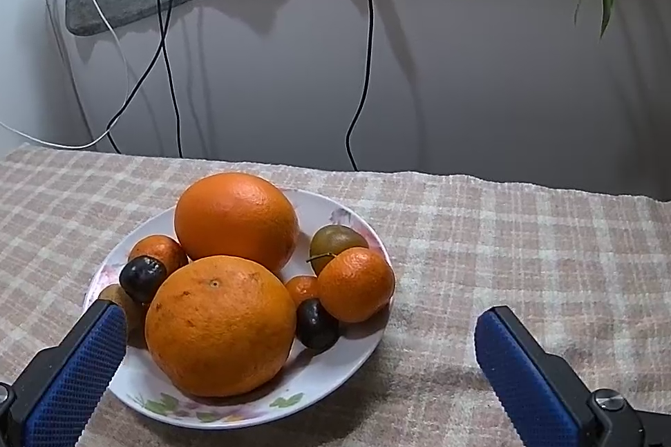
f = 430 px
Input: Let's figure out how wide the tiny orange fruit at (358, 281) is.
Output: 3.5cm
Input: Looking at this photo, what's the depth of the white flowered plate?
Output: 18.6cm
